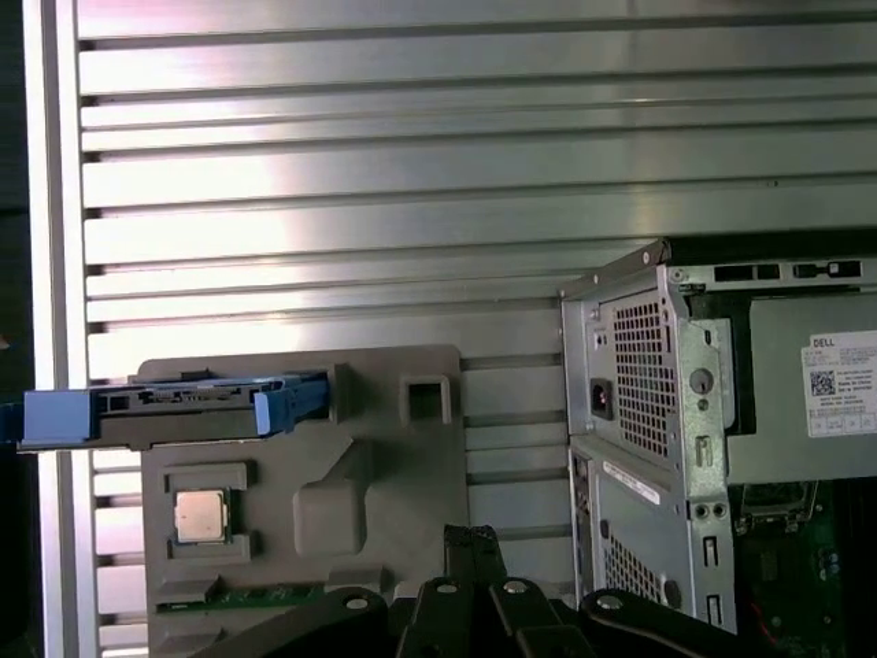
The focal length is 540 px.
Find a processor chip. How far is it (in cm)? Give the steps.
Position in the image: (199, 510)
Edge pixels: (174, 516), (226, 516)
Size in the image = 226 - 174 = 52 px
Actual size ≈ 3.4 cm
Distance from the camera = focal length × actual size / size in the image = 540 × 3.4 / 52 = 35.3 cm
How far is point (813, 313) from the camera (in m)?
0.222
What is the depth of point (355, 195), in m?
0.378
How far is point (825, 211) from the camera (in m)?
0.388
